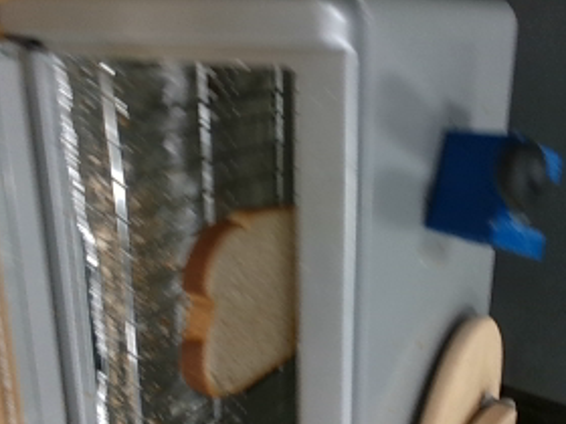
* **distance from point (174, 89) to point (457, 202) (centimetres):** 19.5
* **distance from point (249, 301) to point (170, 122) (centimetres):** 12.5
* **distance from point (166, 15) to point (13, 35) (centimetres):** 9.6
* **camera range to point (457, 202) (centimetres):** 29.1
* **sensor-to-point (174, 89) distance (centimetres):** 39.2
* **point (170, 122) camera range (centimetres):** 39.4
* **sensor-to-point (235, 79) distance (centimetres):** 42.7
